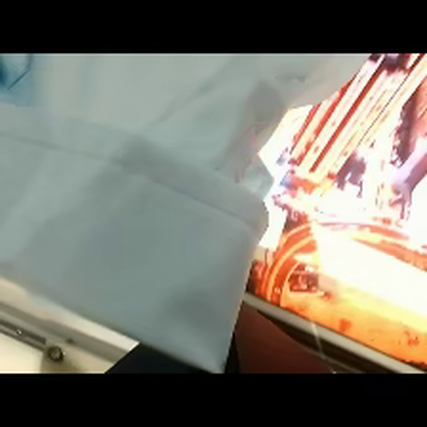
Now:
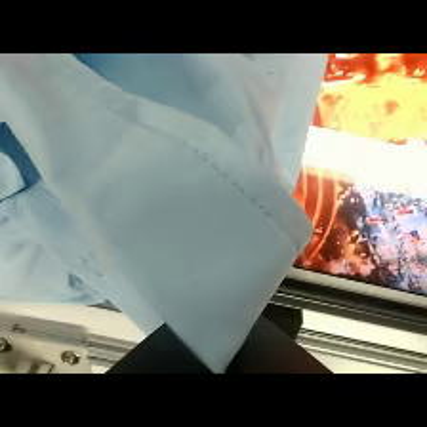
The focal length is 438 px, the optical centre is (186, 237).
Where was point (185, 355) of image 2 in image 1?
on the gripper
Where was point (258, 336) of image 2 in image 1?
on the gripper
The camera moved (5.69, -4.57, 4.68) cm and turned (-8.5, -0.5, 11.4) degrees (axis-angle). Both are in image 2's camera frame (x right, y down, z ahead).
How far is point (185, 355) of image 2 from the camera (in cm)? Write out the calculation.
Match in image 1: it moves with the camera, so can't triangulate
Depth ≈ 11.1 cm
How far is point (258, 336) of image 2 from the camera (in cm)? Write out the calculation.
Match in image 1: it moves with the camera, so can't triangulate
Depth ≈ 12.3 cm
